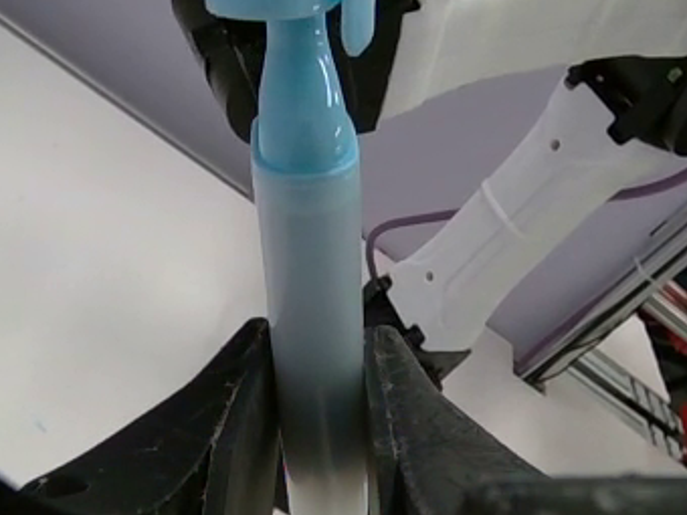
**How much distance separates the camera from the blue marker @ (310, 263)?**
0.104 m

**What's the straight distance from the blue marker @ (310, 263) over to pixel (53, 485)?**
0.042 m

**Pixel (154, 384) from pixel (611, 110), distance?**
0.348 m

